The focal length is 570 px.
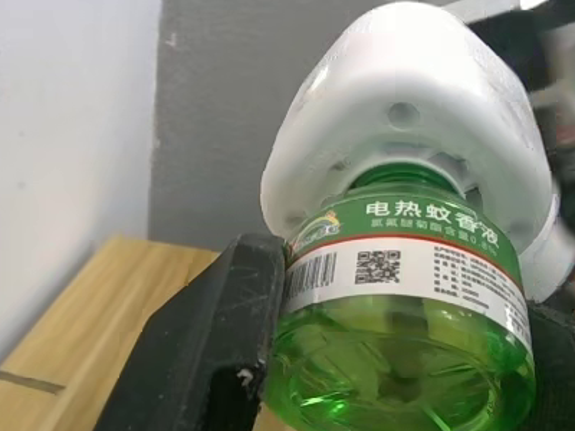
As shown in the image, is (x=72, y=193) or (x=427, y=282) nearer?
(x=427, y=282)

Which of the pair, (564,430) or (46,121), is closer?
(564,430)

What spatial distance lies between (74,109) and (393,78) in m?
0.382

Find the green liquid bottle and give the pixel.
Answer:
(397, 335)

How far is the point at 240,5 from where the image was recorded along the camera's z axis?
0.585 m

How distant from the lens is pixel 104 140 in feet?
1.651

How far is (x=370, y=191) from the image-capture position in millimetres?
87

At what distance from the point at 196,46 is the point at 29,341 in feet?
1.138

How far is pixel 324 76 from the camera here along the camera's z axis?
0.359ft

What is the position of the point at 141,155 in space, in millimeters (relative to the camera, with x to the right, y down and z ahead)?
(-150, -60, 619)

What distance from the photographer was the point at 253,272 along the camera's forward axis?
7.9cm

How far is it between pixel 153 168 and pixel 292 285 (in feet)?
1.969

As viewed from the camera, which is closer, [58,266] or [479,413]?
[479,413]

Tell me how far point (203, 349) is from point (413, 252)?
30 millimetres

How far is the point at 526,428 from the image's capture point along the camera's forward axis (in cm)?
7.7

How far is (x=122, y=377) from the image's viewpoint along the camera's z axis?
2.59 inches

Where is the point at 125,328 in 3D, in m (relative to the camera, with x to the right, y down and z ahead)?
(-0.115, 0.082, 0.417)

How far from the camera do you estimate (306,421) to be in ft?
0.299
